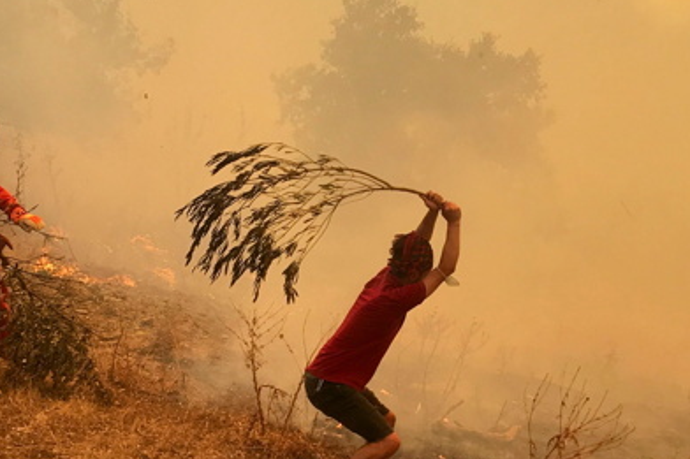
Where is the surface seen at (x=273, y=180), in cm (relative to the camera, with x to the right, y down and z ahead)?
(-47, -31, 501)

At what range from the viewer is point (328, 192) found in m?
4.99

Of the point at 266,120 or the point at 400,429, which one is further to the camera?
the point at 266,120

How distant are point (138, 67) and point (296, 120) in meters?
7.95

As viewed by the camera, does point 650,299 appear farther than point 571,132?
No

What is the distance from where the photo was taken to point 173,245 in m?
20.9

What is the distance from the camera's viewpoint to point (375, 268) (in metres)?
26.0

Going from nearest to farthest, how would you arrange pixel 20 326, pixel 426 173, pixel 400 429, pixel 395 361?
pixel 20 326
pixel 400 429
pixel 395 361
pixel 426 173

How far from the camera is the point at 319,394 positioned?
16.7ft

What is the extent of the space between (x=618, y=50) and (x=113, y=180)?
6511cm

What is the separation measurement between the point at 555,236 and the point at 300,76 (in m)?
16.7

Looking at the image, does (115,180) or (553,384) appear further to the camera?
(115,180)

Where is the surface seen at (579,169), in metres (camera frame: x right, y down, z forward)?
(14.43, -3.58, 48.24)

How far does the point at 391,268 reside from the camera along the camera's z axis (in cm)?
507

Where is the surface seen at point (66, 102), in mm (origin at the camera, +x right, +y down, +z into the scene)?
(-7538, -3375, 20817)

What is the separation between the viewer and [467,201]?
36.0 metres

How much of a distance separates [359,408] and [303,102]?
903 inches

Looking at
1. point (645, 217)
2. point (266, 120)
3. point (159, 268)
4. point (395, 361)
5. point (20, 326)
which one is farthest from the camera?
point (266, 120)

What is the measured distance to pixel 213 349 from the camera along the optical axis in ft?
33.5

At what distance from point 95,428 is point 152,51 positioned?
17.2 metres

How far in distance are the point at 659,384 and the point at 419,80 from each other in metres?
12.5

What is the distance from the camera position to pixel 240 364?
385 inches

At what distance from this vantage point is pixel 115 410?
244 inches
